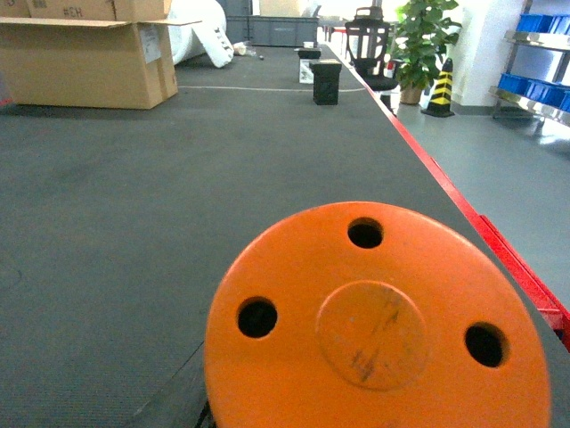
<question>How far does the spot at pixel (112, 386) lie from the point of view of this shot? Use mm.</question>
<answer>331</answer>
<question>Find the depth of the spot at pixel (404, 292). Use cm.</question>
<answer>7.6</answer>
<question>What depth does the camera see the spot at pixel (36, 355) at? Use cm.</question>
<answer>35.7</answer>
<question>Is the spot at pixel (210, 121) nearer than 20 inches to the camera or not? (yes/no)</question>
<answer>no</answer>
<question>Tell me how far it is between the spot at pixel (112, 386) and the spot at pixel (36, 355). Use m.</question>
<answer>0.094</answer>
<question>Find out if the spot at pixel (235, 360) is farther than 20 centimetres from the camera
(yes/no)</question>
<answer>no</answer>
